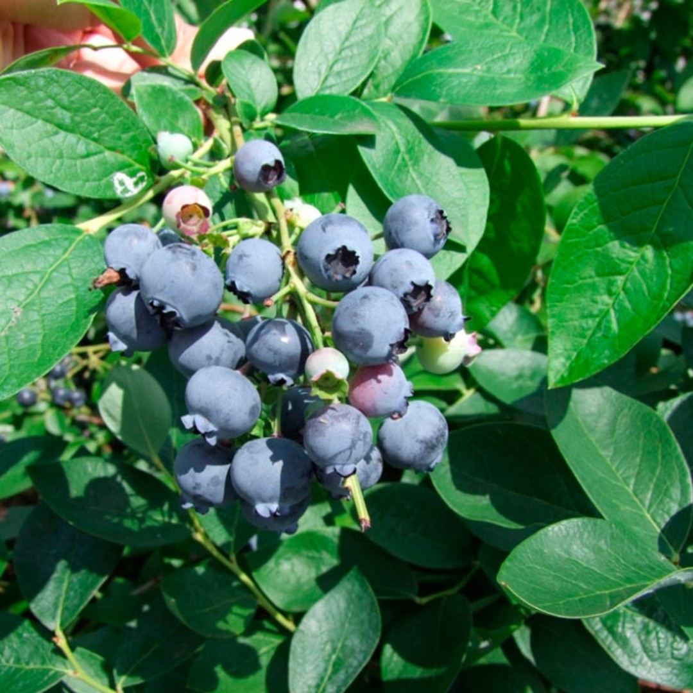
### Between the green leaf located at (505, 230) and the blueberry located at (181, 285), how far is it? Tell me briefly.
It comes to 9.0 cm.

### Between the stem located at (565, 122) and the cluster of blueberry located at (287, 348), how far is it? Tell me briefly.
It comes to 10.1 cm.

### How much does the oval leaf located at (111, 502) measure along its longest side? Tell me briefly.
around 4.1 cm

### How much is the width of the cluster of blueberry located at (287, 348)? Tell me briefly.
About 7.0 cm, judging by the image.

